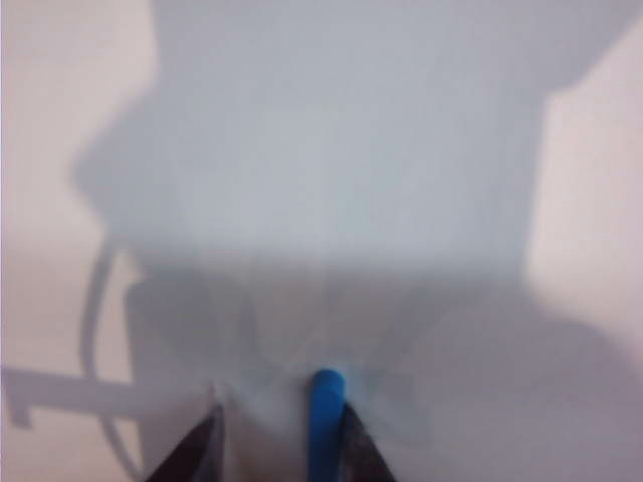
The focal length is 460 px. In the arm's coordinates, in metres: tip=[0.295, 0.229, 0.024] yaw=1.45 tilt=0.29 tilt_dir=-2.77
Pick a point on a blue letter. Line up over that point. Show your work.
Blue letter: pixel (326, 426)
Going straight down, the gripper lands at: (284, 417)
Offset right in the picture ~ 0.009 m
Offset up in the picture ~ 0.005 m
Picture right, in the arm's axes = (cos(yaw), sin(yaw)) = (cos(1.45), sin(1.45)) = (0.121, 0.993)
Picture up, in the arm's axes = (-sin(yaw), cos(yaw)) = (-0.993, 0.121)
Move = offset right * picture right + offset up * picture up = 0.009 * (0.121, 0.993) + 0.005 * (-0.993, 0.121) = (-0.004, 0.010) m
New position = tip + move = (0.295, 0.229) + (-0.004, 0.010) = (0.291, 0.239) m
Length of the move = sqrt((-0.004)**2 + 0.010**2) = 0.011 m
Already lined up (within 0.02 m)? 0.011 < 0.02, so yes
